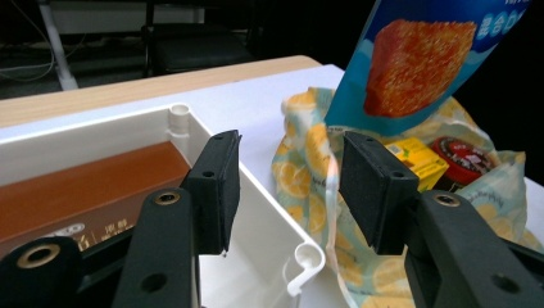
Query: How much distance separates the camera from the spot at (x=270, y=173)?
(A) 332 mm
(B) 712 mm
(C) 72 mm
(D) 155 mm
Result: (A)
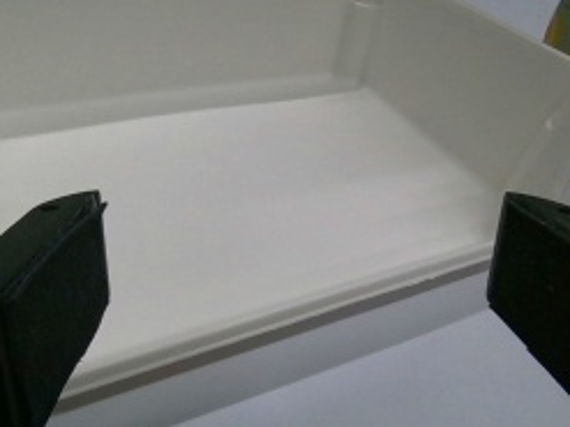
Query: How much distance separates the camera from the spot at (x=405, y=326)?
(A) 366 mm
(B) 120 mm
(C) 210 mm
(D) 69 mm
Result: (C)
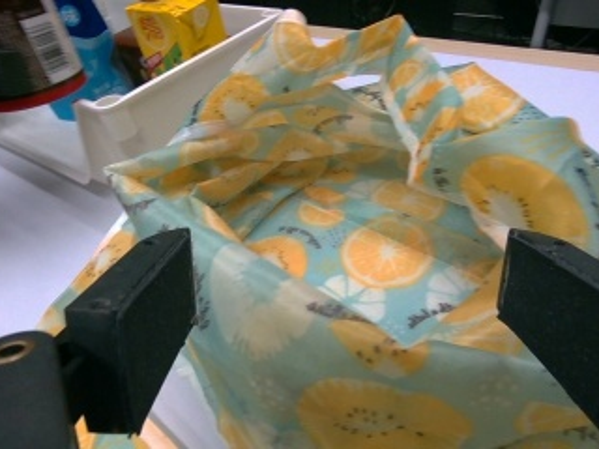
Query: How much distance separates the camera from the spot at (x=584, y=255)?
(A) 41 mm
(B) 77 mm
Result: (B)
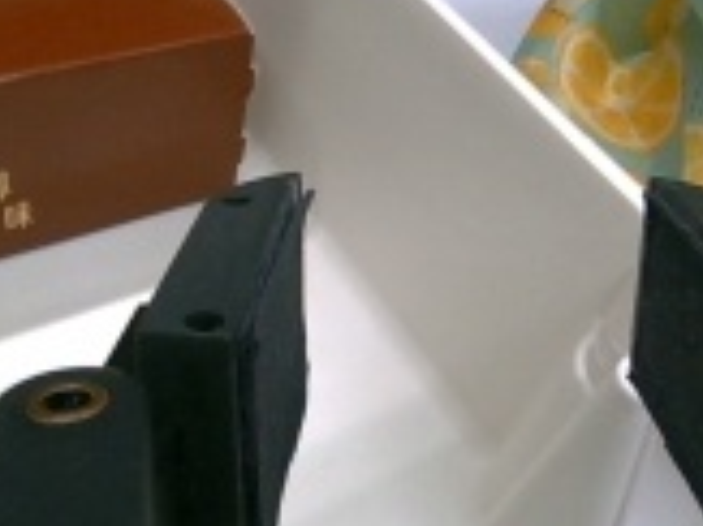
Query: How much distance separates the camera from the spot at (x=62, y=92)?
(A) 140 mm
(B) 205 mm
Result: (B)
